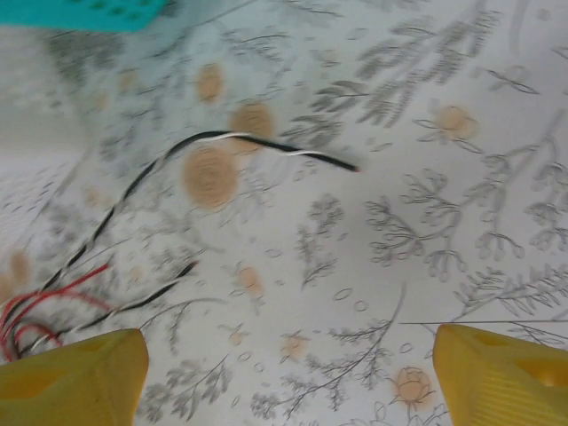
Is it the spot at (463, 75) or the spot at (65, 229) that's farther from the camera?
The spot at (65, 229).
Is it the spot at (161, 413) or the spot at (283, 166) that's farther from the camera?
The spot at (161, 413).
Is it the spot at (382, 251) or the spot at (162, 139) that's farther from the camera?
The spot at (162, 139).
